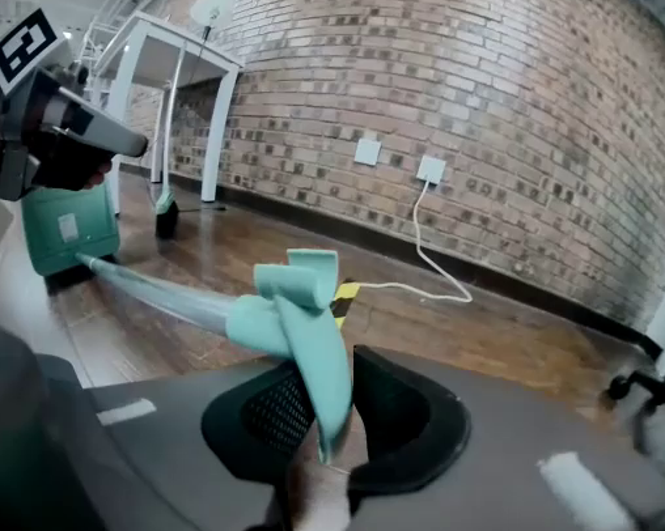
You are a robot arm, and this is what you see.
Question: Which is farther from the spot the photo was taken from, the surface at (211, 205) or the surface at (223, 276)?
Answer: The surface at (211, 205)

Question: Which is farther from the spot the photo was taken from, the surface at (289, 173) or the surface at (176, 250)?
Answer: The surface at (289, 173)

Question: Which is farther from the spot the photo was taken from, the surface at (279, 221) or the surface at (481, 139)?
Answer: The surface at (279, 221)

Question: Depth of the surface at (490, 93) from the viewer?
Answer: 44.8 centimetres

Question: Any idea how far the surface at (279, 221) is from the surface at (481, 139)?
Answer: 90.7 centimetres

